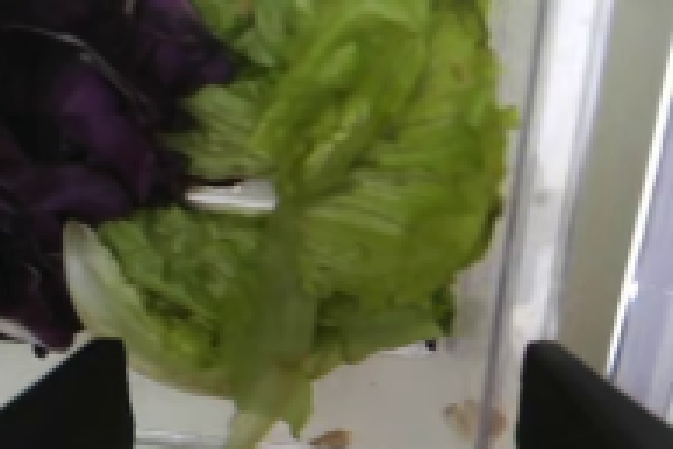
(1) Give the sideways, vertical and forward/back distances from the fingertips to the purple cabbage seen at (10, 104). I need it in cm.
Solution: left: 7.6cm, up: 3.7cm and forward: 6.2cm
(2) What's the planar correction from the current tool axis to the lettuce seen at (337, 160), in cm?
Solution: right: 0.3cm and up: 2.4cm
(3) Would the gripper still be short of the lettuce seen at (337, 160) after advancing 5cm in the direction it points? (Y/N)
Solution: Y
